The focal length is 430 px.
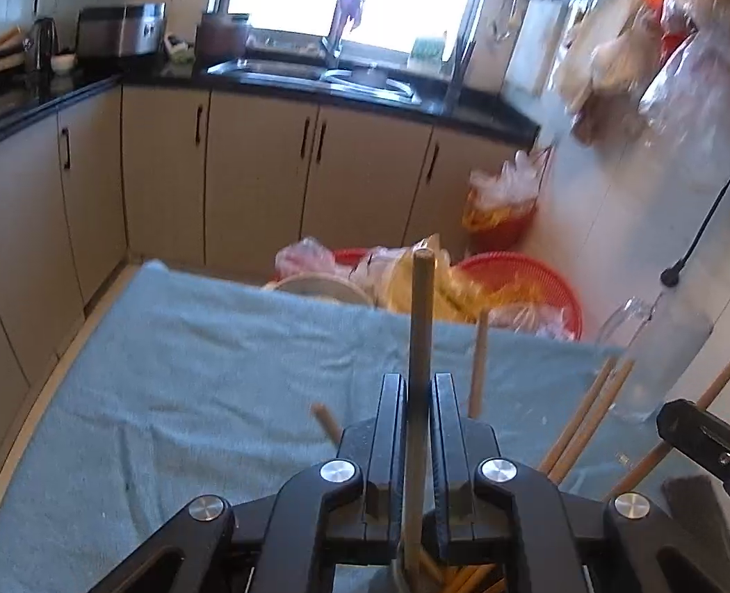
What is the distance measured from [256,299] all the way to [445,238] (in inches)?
43.84

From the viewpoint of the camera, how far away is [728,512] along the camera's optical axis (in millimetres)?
385

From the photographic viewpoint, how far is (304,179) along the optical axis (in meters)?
1.400

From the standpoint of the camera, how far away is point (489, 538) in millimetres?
65

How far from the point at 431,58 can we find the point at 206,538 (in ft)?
6.332

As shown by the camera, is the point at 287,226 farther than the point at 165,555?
Yes

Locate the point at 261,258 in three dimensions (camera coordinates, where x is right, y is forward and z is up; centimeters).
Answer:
(-39.8, 159.5, 14.2)

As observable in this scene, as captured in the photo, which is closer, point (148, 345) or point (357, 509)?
point (357, 509)

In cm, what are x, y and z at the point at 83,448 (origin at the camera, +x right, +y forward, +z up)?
(-24.8, 29.5, -13.2)

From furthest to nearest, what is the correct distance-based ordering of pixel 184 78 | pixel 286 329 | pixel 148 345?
pixel 184 78
pixel 286 329
pixel 148 345

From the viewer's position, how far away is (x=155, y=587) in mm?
53

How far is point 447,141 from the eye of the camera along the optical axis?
4.271ft

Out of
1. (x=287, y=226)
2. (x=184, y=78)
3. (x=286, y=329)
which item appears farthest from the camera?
(x=287, y=226)

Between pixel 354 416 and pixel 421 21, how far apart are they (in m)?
1.795

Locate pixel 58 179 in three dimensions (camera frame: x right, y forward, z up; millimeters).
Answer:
(-925, 998, 324)

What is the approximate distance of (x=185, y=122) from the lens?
127.6 centimetres

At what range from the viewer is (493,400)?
1.453 ft

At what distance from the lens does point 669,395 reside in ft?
1.891

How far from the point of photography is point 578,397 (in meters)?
0.463

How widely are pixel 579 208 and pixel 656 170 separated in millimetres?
298

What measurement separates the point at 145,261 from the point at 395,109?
116.2cm

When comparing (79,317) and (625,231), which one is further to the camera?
(79,317)

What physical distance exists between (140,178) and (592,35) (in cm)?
153.8
